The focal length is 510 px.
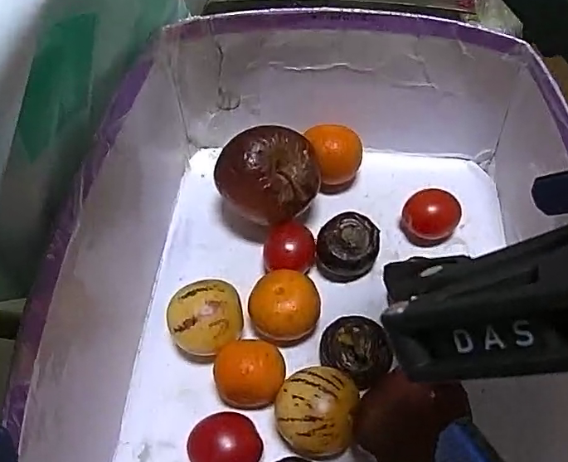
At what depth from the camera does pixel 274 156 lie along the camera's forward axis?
0.30m

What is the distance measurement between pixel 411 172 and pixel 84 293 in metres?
0.24

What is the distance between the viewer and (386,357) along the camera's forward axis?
0.27 m

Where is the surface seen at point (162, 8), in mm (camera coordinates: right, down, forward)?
(-74, -145, 301)

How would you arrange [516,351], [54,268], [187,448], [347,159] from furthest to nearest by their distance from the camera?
[347,159]
[187,448]
[54,268]
[516,351]

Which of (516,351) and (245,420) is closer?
(516,351)

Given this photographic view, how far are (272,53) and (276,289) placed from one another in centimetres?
15.6

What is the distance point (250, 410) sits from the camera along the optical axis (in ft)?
0.88

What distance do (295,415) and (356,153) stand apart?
18.0 cm

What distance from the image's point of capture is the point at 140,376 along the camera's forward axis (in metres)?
0.28

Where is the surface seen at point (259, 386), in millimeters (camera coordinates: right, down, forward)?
(-12, 79, 254)

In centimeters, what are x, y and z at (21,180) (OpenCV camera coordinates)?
(-10.7, -2.3, 19.2)

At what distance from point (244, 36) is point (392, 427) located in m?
0.25

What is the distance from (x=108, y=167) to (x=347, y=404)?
171 millimetres

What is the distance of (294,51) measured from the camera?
32.4cm

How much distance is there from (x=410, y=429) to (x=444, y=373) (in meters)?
0.12

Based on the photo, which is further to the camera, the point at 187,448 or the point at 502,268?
the point at 187,448

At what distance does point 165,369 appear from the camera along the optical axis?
28.5 cm

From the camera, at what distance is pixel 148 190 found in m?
0.30

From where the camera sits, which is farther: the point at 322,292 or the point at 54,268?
the point at 322,292

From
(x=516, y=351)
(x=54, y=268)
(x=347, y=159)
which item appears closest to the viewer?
(x=516, y=351)

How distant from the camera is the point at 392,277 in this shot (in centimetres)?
18.8

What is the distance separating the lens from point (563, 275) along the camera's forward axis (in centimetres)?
9.3
